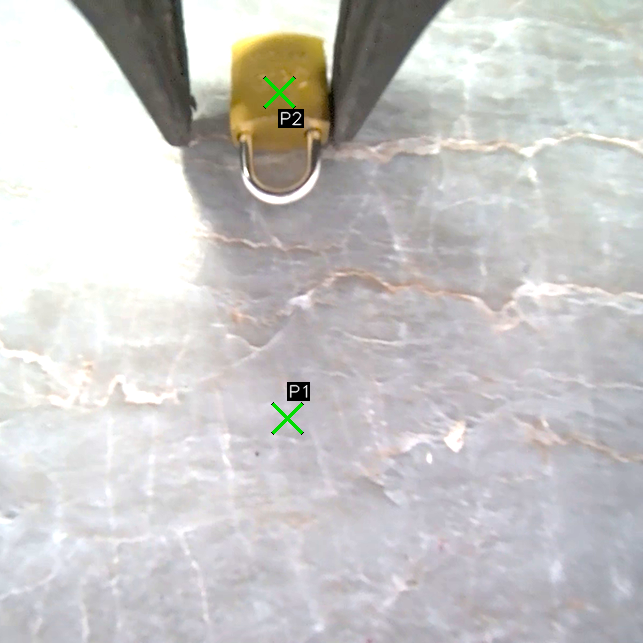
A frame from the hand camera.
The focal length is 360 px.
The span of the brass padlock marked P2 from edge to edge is 0.024 metres.
